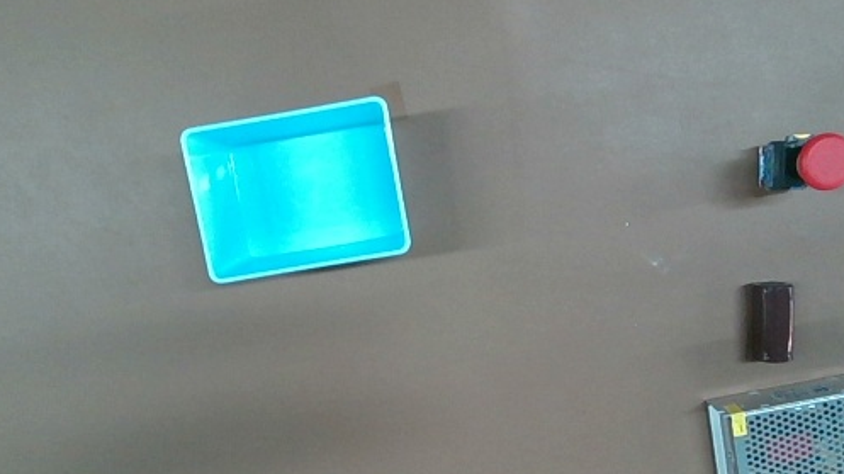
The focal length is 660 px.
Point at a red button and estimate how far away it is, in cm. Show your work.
Location: (824, 162)
Endpoints: (827, 133), (827, 189)
Apparent span = 189 - 133 = 56 px
True span ~ 3.7 cm
Depth = focal length * true span / apparent span = 660 * 3.7 / 56 = 43.6 cm
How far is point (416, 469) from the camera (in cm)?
55.3
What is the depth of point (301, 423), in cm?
54.8
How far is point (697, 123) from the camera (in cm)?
51.2
